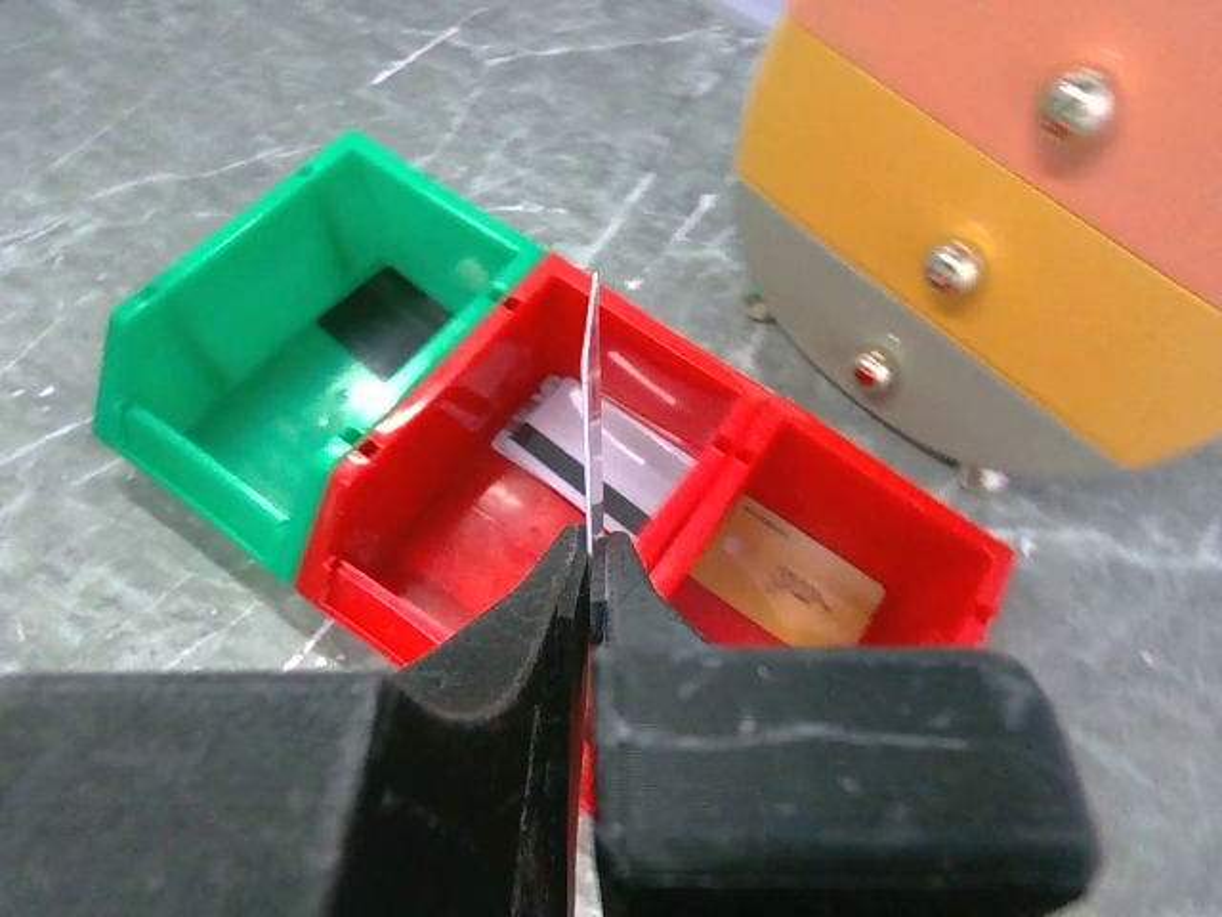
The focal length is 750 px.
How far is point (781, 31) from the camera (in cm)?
29.0
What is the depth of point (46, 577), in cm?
33.5
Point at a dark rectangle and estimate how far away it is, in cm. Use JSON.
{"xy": [388, 316], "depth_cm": 40.7}
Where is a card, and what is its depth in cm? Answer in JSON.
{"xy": [770, 572], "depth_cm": 36.4}
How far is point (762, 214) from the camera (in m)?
0.357
